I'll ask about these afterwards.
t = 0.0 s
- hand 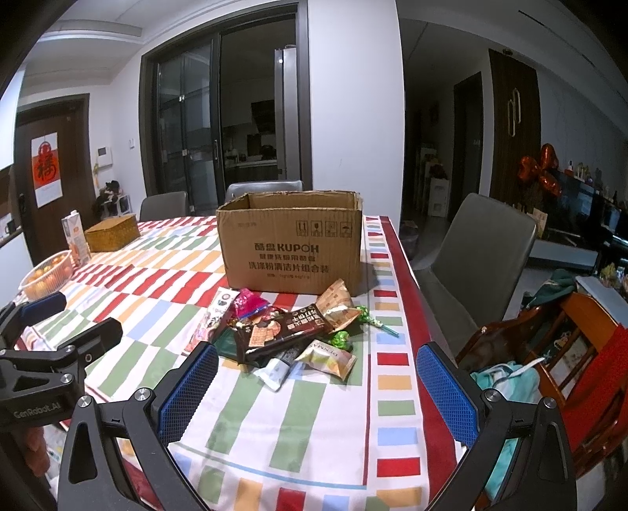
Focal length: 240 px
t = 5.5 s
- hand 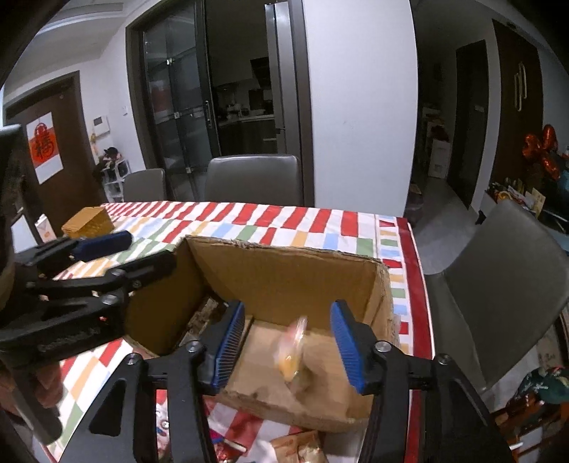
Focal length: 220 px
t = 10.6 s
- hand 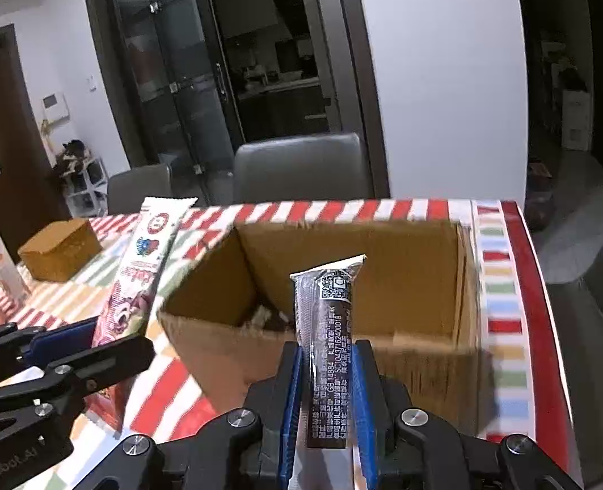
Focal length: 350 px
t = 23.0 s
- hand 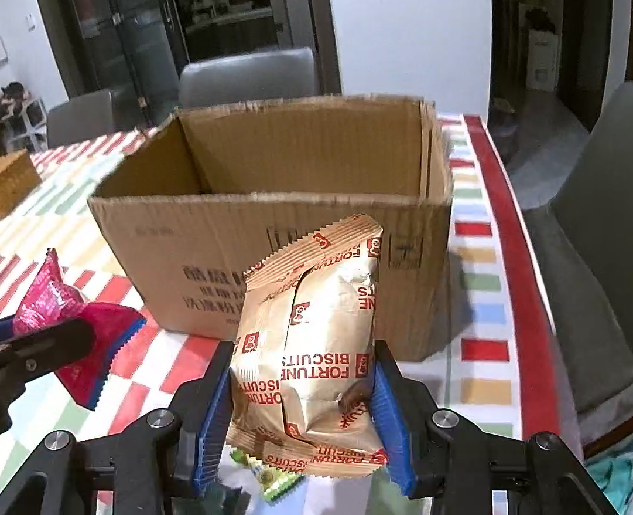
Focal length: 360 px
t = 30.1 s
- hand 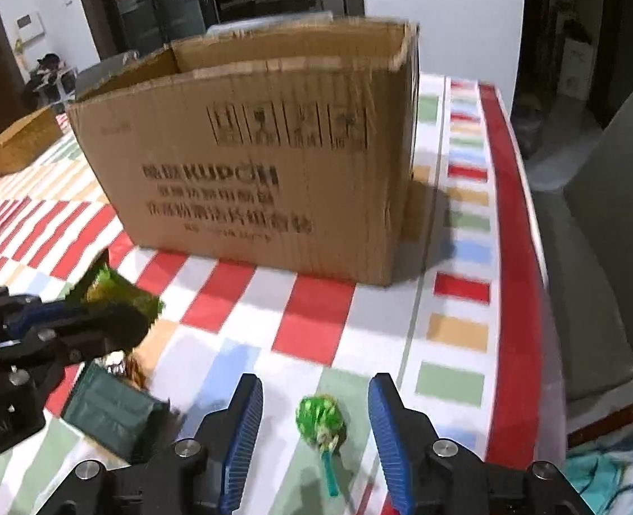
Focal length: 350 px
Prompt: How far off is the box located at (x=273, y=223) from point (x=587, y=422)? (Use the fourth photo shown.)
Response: Between point (x=587, y=422) and the box located at (x=273, y=223), the distance is 22.9 inches.

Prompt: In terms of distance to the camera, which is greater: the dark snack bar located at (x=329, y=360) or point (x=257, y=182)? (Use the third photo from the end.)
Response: Looking at the dark snack bar located at (x=329, y=360) and point (x=257, y=182), the one further back is point (x=257, y=182).

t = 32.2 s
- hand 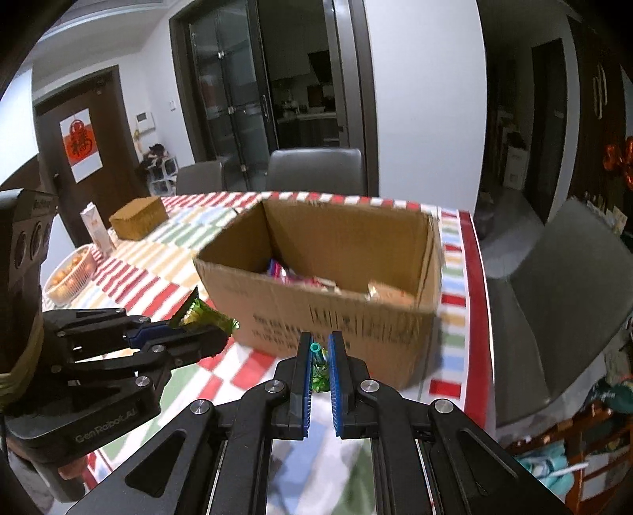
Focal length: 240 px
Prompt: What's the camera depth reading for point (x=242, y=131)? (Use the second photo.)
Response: The depth of point (x=242, y=131) is 125.7 inches.

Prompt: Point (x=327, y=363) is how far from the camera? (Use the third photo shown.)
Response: The distance between the lens and point (x=327, y=363) is 4.5 inches.

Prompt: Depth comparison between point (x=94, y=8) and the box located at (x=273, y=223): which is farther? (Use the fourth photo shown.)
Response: Between point (x=94, y=8) and the box located at (x=273, y=223), the object deeper in the scene is point (x=94, y=8).

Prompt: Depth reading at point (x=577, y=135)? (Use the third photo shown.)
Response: In camera coordinates, point (x=577, y=135) has a depth of 95.8 inches.

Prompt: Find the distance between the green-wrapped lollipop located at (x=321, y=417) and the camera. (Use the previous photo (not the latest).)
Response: Measured from the camera, the green-wrapped lollipop located at (x=321, y=417) is 6.3 inches away.

